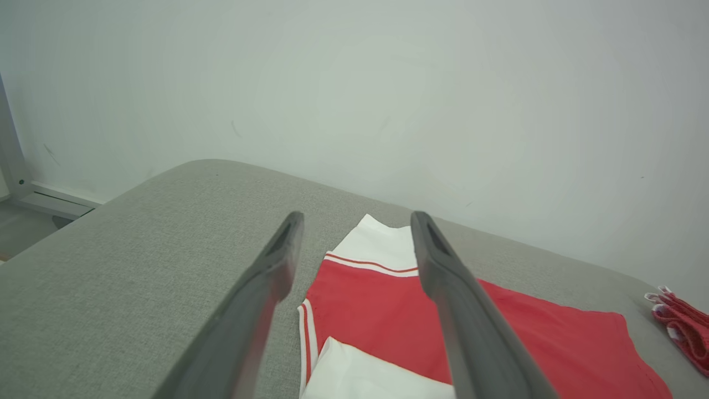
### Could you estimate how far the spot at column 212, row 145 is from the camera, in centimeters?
About 60.7 centimeters.

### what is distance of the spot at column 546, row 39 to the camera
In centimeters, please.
About 49.7 centimeters.

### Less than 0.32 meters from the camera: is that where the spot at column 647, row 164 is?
No.

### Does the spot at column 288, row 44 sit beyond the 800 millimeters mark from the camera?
No.

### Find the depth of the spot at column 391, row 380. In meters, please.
About 0.201 meters.

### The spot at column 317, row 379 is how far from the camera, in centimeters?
About 19.5 centimeters.

